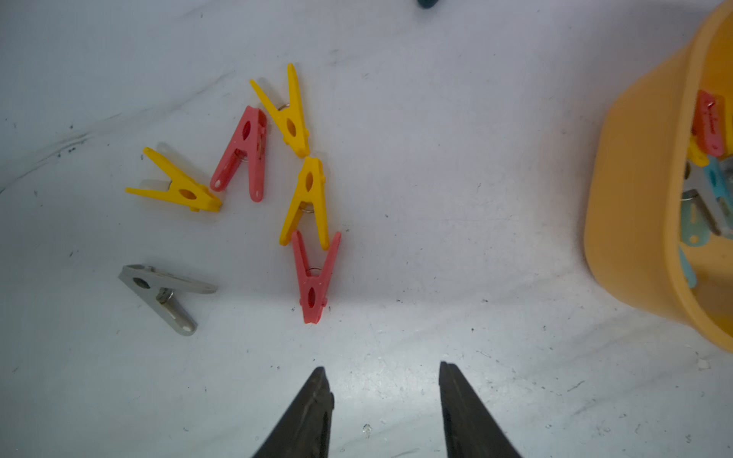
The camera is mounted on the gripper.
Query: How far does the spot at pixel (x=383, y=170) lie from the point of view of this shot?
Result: 17.1 cm
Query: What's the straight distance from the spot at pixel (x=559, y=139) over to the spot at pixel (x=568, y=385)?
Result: 15.5 cm
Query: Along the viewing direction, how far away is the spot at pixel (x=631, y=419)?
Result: 17.2 cm
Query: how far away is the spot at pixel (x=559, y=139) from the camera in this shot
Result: 17.4 cm
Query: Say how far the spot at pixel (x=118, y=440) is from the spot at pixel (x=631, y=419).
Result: 33.7 cm
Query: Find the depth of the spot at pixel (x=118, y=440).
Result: 16.5 cm
